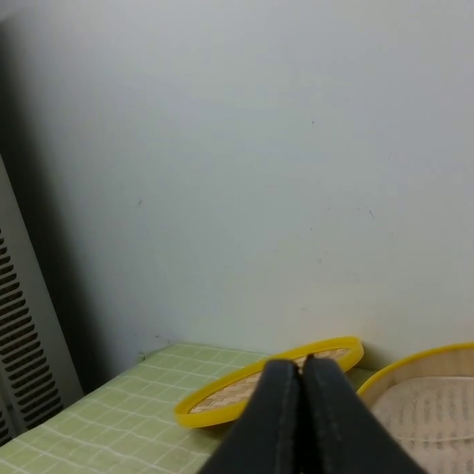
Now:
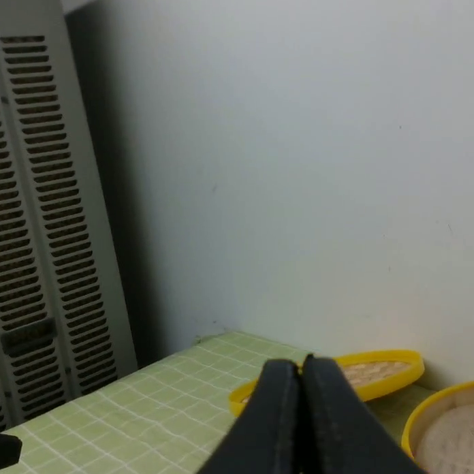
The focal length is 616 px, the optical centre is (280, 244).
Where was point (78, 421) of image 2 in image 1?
[24, 458]
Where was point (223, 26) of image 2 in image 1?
[125, 38]
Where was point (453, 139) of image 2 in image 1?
[361, 126]
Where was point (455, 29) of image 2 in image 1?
[349, 19]
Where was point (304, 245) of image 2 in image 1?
[235, 247]
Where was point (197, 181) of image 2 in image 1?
[121, 197]
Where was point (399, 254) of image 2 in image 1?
[326, 244]
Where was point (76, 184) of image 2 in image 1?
out of view
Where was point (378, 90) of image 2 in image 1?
[285, 86]
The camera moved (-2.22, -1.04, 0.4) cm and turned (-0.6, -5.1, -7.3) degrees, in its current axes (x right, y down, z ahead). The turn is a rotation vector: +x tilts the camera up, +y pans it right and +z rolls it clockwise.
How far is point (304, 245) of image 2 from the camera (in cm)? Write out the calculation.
In image 1: (235, 247)
Lens distortion: small
Without the rotation = (235, 247) rotated by (0.6, 5.1, 7.3) degrees = (290, 238)
Parallax in x = 290 - 304 = -14 px
Pixels from centre = 290 - 280 = 10 px
Depth = (focal length * move right - pixels from centre * move ahead) / parallax = (616 * (-2.22) - 10 * 0.4) / (-14) = (-1367.52 - 4) / (-14) = -1371.52 / (-14) = 98.0 cm
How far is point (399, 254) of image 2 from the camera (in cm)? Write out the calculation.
In image 1: (326, 244)
Lens distortion: small
Without the rotation = (326, 244) rotated by (0.6, 5.1, 7.3) degrees = (382, 247)
Parallax in x = 382 - 399 = -17 px
Pixels from centre = 382 - 280 = 102 px
Depth = (focal length * move right - pixels from centre * move ahead) / parallax = (616 * (-2.22) - 102 * 0.4) / (-17) = (-1367.52 - 40.8) / (-17) = -1408.32 / (-17) = 82.8 cm
